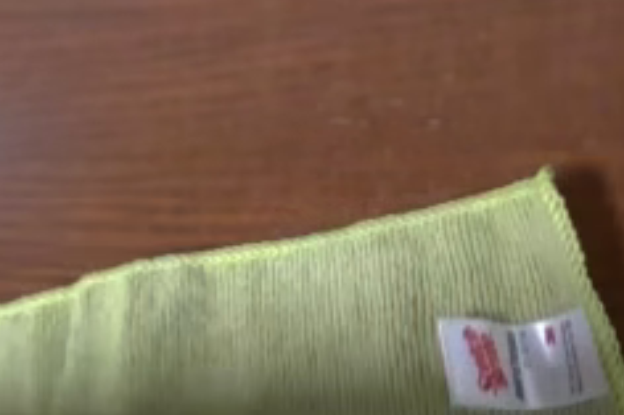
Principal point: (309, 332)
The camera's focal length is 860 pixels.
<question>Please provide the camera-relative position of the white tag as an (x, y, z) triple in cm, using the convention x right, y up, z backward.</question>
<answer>(4.9, -0.8, -20.1)</answer>
